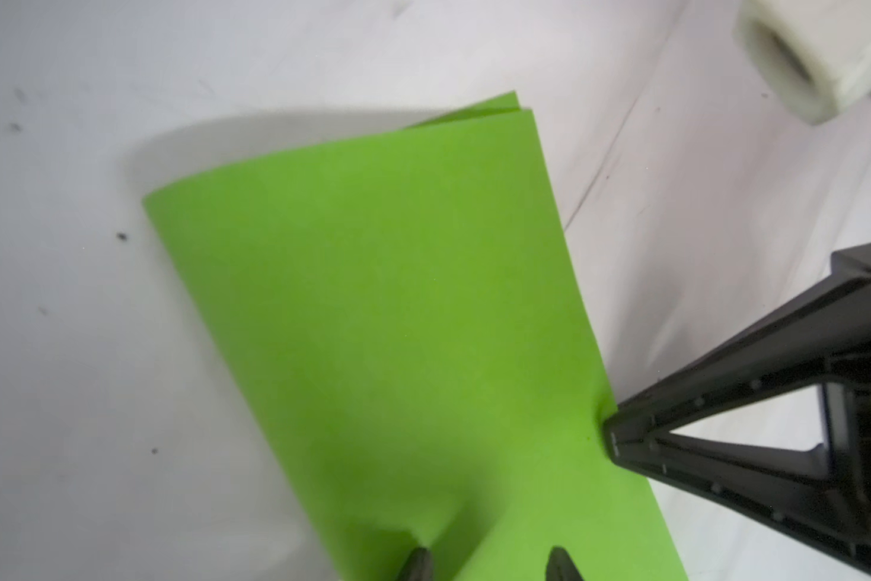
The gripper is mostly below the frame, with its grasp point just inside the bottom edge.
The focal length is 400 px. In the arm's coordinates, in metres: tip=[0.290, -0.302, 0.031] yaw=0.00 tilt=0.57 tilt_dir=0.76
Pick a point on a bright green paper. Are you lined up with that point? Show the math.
Bright green paper: pixel (375, 263)
Going straight down, the gripper lands at: (457, 535)
Gap right in the image ≈ -0.021 m
Gap up in the image ≈ 0.069 m
Image right, in the arm's axes = (cos(yaw), sin(yaw)) = (cos(0.00), sin(0.00)) = (1.000, 0.000)
Image up, in the arm's axes = (-sin(yaw), cos(yaw)) = (0.000, 1.000)
Move = gap right × image right + gap up × image up = -0.021 × (1.000, 0.000) + 0.069 × (0.000, 1.000) = (-0.021, 0.069) m
Target = tip + move = (0.290, -0.302) + (-0.021, 0.069) = (0.269, -0.233) m
Distance to move = √((-0.021)² + 0.069²) = 0.072 m
Lined up (within 0.02 m)? 0.072 ≥ 0.02, so no
